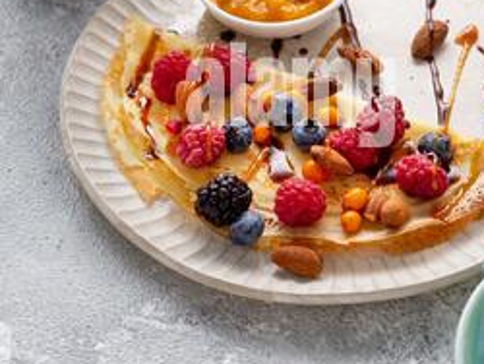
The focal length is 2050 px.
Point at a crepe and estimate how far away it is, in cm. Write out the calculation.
Pixel: (182, 182)
Edge pixels: (101, 105), (477, 217)
Size in the image = √((477 - 101)² + (217 - 105)²) = 392 px
Real size ≈ 17.6 cm
Distance from the camera = focal length × real size / size in the image = 2050 × 17.6 / 392 = 92.0 cm
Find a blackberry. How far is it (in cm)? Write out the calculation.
Pixel: (223, 200)
Edge pixels: (200, 213), (246, 184)
Size in the image = √((246 - 200)² + (213 - 184)²) = 54 px
Real size ≈ 2.4 cm
Distance from the camera = focal length × real size / size in the image = 2050 × 2.4 / 54 = 91.1 cm
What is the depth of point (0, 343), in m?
0.872
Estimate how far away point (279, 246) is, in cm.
88.7
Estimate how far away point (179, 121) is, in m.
0.940
